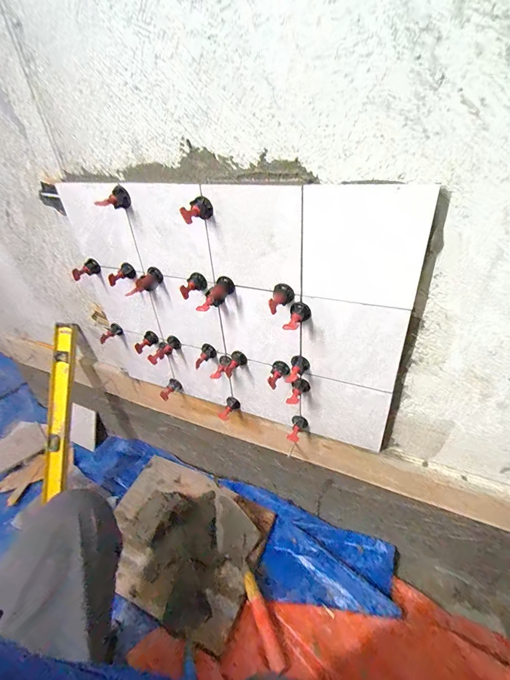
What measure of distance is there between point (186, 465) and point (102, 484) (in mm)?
275

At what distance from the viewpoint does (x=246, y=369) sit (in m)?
0.621

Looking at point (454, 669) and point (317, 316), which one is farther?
point (454, 669)

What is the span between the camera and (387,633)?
65.4 centimetres

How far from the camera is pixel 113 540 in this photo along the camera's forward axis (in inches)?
21.90

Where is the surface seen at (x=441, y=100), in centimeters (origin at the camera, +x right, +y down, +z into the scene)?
(18.1, -23.2, 31.4)

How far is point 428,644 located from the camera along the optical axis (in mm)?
619

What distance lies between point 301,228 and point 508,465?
1.609ft

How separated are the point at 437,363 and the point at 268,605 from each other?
658mm

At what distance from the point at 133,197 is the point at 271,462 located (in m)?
0.638

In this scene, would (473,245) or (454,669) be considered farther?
(454,669)

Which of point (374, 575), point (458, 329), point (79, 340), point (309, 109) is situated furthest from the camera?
point (79, 340)

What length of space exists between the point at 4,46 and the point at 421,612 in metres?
1.233

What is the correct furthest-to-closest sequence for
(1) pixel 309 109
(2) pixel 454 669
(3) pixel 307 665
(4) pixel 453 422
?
(3) pixel 307 665
(2) pixel 454 669
(4) pixel 453 422
(1) pixel 309 109

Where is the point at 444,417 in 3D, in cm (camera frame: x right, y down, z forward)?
(30.0, 12.3, 51.4)

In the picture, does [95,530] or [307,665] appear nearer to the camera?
[95,530]

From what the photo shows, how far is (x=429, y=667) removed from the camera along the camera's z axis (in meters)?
0.595

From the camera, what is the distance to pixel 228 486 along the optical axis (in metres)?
0.905

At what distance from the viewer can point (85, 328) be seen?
82.0 cm

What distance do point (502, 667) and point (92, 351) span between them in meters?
1.056

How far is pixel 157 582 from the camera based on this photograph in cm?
77.3

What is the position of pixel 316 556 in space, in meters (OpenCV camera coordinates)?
(0.151, 0.526, 0.790)

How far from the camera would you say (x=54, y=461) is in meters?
0.827
